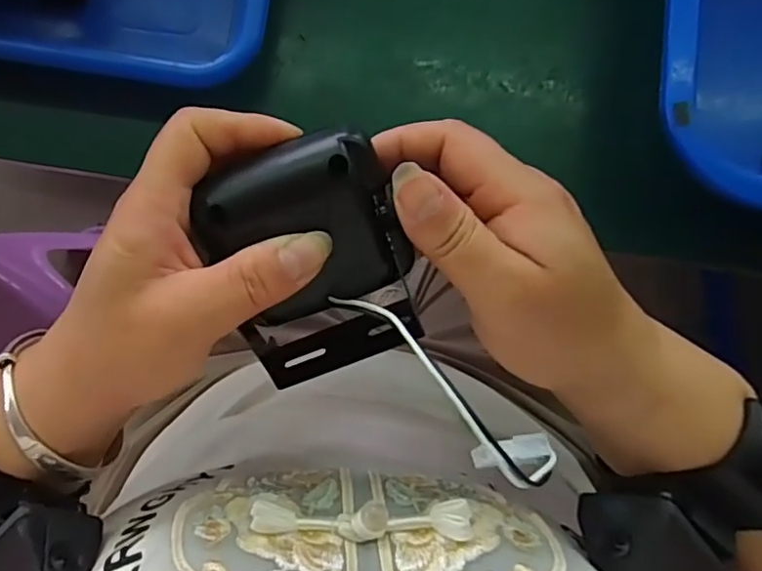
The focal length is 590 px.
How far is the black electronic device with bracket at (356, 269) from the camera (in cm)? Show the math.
Edges: (307, 134), (516, 487)
True size ≈ 14.6 cm
Size in the image = √((516 − 307)² + (487 − 134)²) = 410 px
Distance from the camera = focal length × true size / size in the image = 590 × 14.6 / 410 = 21.0 cm
